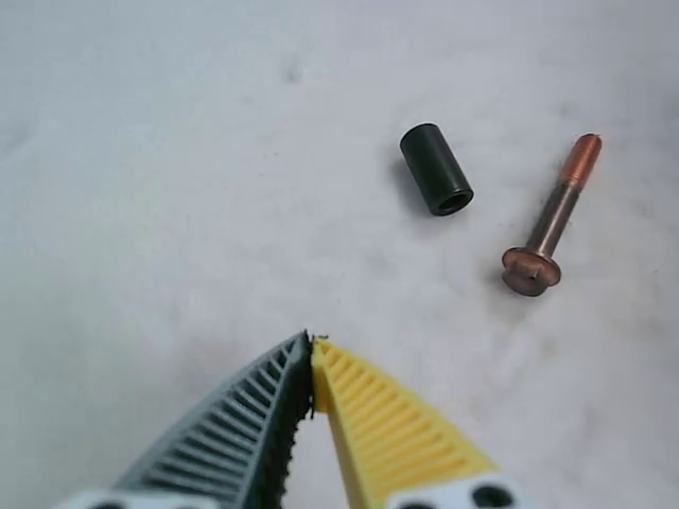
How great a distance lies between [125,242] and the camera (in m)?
0.210

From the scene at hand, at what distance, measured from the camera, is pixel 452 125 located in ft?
0.705

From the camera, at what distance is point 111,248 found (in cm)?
20.9

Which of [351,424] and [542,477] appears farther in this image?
[542,477]

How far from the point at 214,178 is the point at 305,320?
0.082 meters

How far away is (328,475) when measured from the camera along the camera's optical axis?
0.161m

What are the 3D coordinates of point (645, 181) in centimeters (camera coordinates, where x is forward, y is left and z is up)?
(19.2, -12.2, 3.0)

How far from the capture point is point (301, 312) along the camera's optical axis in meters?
0.186

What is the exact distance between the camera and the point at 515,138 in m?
0.208

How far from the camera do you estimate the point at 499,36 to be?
234 millimetres

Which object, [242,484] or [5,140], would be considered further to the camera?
[5,140]

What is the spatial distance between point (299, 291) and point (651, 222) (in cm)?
13.8

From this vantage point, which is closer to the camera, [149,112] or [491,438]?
[491,438]

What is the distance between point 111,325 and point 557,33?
0.790 feet

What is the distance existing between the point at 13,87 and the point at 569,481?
0.320m

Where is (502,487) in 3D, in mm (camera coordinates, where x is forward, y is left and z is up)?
(76, -26, -36)

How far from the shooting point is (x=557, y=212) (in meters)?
0.179

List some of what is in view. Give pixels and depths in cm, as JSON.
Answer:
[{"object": "copper bolt", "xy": [552, 217], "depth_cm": 17.8}, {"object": "table", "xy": [160, 159], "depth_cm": 22.8}, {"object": "loose black sleeve", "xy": [435, 171], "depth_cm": 18.7}]
